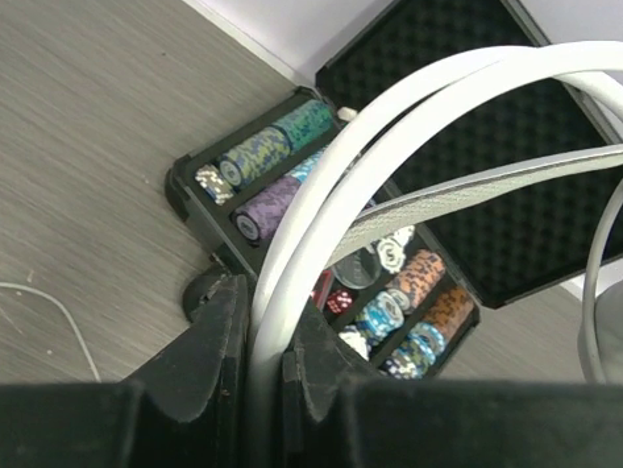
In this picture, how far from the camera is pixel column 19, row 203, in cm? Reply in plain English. Pixel column 19, row 203 is at a depth of 48.5 cm.
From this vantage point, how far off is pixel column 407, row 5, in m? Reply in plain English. Along the camera's viewing axis, pixel column 407, row 5 is 0.568 m out.
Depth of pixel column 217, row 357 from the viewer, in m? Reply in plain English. Pixel column 217, row 357 has a depth from the camera of 0.081 m.
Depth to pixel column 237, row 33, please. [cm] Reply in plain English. From the viewpoint of this photo, pixel column 237, row 33 is 68.2 cm away.
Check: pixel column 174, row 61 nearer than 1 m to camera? Yes
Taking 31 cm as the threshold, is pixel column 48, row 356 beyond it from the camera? Yes
